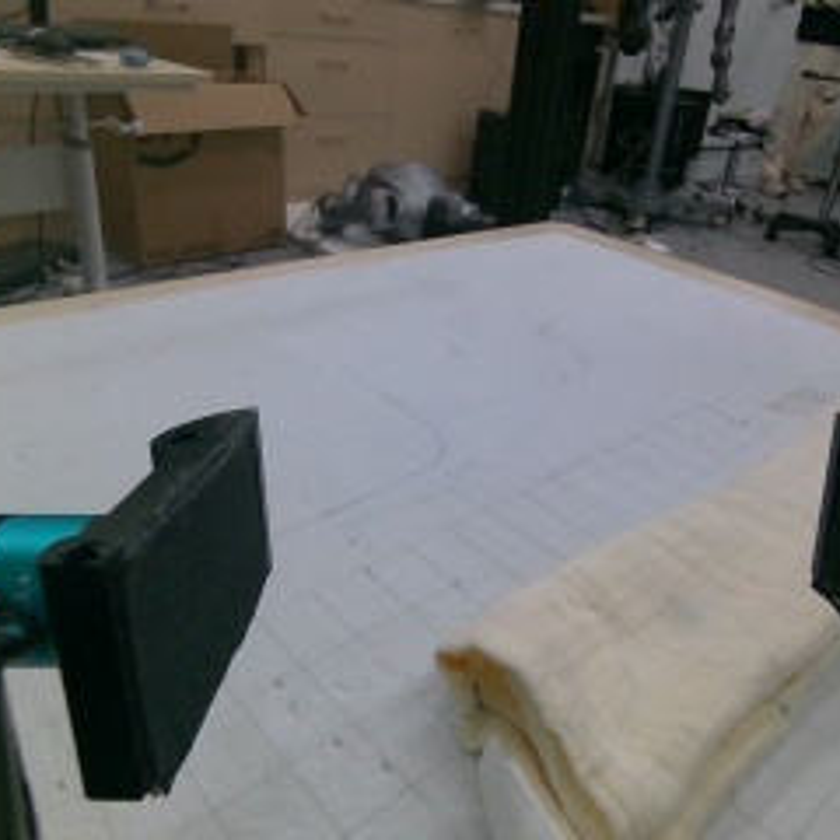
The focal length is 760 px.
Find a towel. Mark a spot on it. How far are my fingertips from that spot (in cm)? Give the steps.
Where the fingertips would meet: pixel (534, 470), depth ≈ 11.4 cm
Towel: pixel (631, 673), depth ≈ 21.0 cm
Forward = object depth - fingertip depth = 21.0 - 11.4 = 9.6 cm
Right of the fingertips ≈ 3.5 cm
Down from the fingertips ≈ 6.3 cm
Total distance = sqrt(forward^2 + right^2 + down^2) = sqrt(9.6^2 + 3.5^2 + 6.3^2) = 12.0 cm
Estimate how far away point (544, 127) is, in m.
1.48
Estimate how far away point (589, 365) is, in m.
0.42
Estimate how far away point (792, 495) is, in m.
0.29
